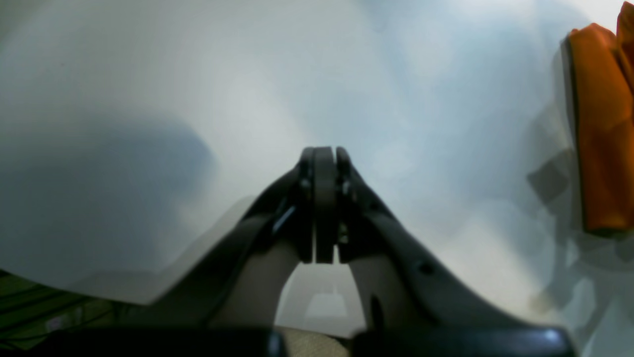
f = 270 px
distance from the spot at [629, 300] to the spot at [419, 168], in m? about 0.179 meters
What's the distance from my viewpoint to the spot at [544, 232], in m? about 0.192 meters
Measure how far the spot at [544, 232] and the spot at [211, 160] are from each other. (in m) about 0.241 meters
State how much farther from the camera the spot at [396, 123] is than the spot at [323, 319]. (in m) about 0.032 meters
